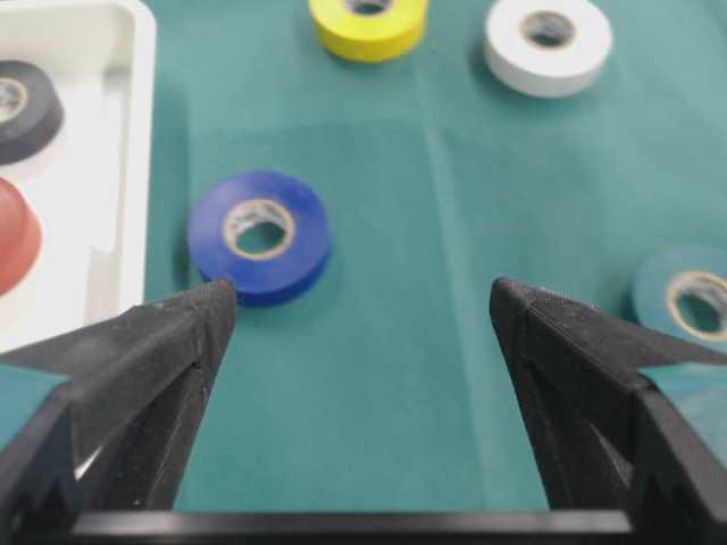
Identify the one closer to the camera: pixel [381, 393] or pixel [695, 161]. pixel [381, 393]
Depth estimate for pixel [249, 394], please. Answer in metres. 0.361
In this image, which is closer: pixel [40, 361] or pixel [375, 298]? pixel [40, 361]
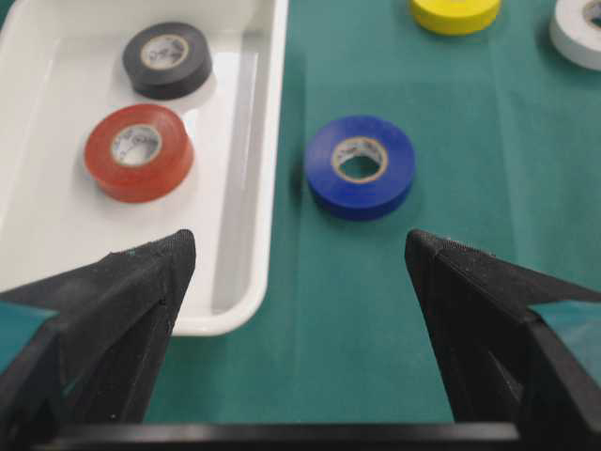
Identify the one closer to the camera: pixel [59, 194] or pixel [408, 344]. pixel [408, 344]
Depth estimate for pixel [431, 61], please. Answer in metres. 0.466
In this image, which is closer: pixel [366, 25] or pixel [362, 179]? pixel [362, 179]
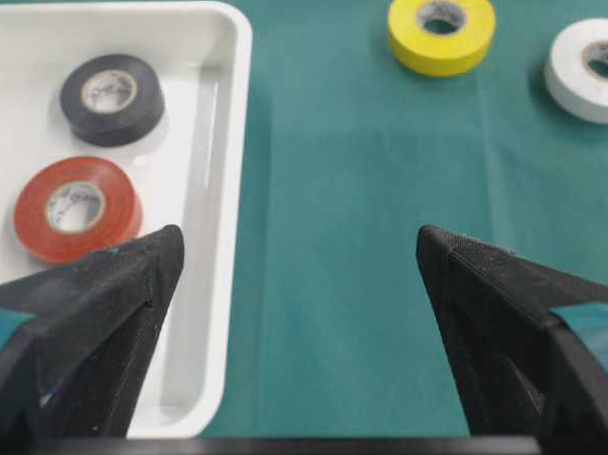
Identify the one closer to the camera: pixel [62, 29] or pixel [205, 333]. pixel [205, 333]
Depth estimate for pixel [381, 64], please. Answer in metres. 0.473
